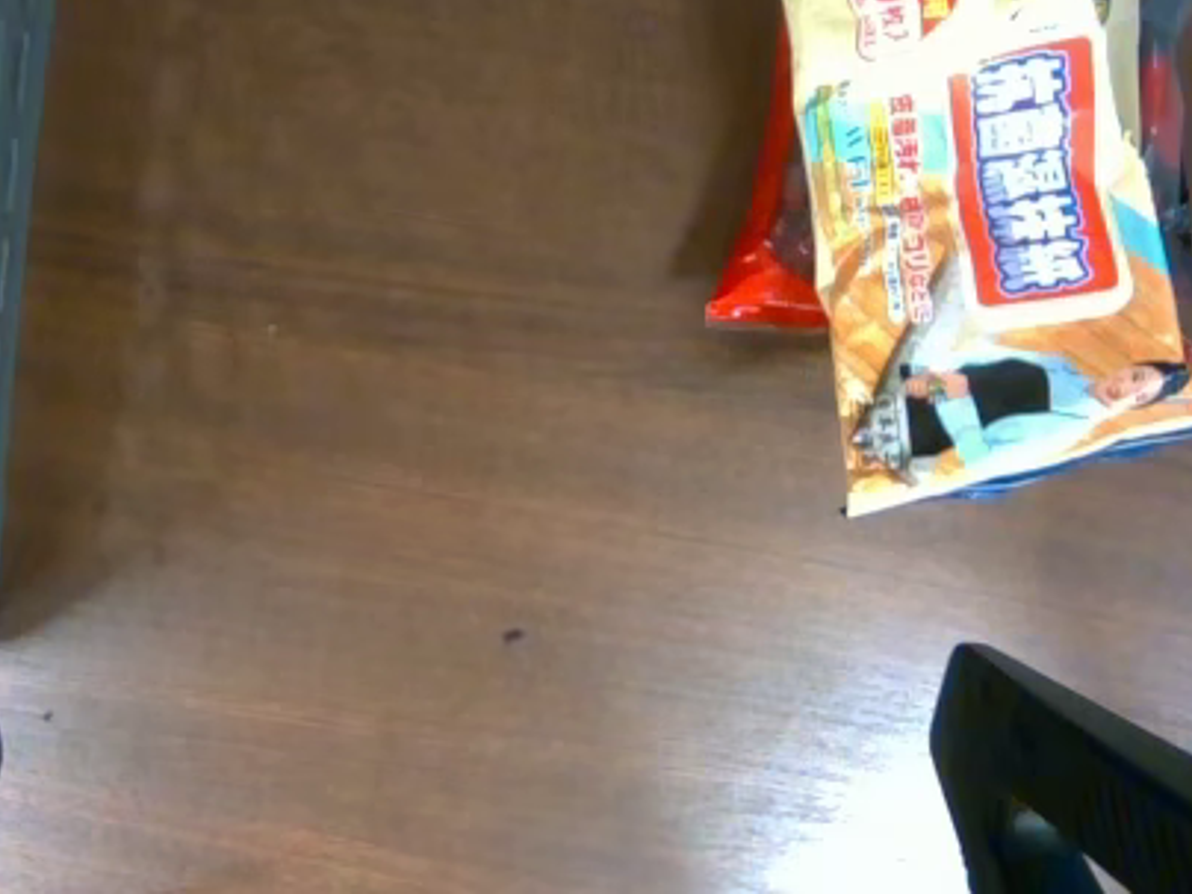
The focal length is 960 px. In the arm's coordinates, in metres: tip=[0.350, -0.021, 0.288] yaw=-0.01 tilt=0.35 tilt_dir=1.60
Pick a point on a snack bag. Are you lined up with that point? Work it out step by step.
Snack bag: pixel (1016, 367)
Where the gripper would land: (478, 369)
Error right in the picture ≈ 0.175 m
Error up in the picture ≈ 0.013 m
Picture right, in the arm's axes = (cos(yaw), sin(yaw)) = (cos(-0.01), sin(-0.01)) = (1.000, -0.010)
Picture up, in the arm's axes = (-sin(yaw), cos(yaw)) = (0.010, 1.000)
Move = error right × picture right + error up × picture up = 0.175 × (1.000, -0.010) + 0.013 × (0.010, 1.000) = (0.175, 0.011) m
Target = tip + move = (0.350, -0.021) + (0.175, 0.011) = (0.525, -0.010) m
Distance to move = √(0.175² + 0.011²) = 0.175 m
Lined up (within 0.02 m)? 0.175 ≥ 0.02, so no
